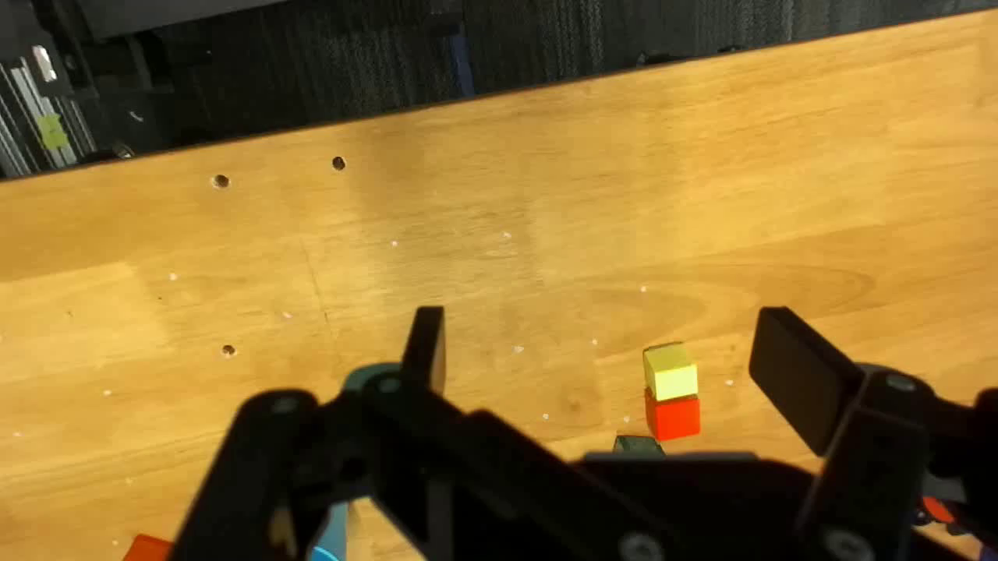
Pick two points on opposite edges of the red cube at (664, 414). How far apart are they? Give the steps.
Actual span ≈ 4.4 cm
Opposite edges: (645, 414), (699, 414)
Span in pixels = 699 − 645 = 54 px
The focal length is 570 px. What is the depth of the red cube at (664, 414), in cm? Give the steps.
Depth = focal length × actual span / span in pixels = 570 × 4.4 / 54 = 46.4 cm
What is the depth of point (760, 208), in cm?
44.6
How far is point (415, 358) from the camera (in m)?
0.126
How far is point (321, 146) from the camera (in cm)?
39.4
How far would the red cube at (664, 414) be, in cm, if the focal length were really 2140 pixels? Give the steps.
Depth = focal length × actual span / span in pixels = 2140 × 4.4 / 54 = 174.4 cm
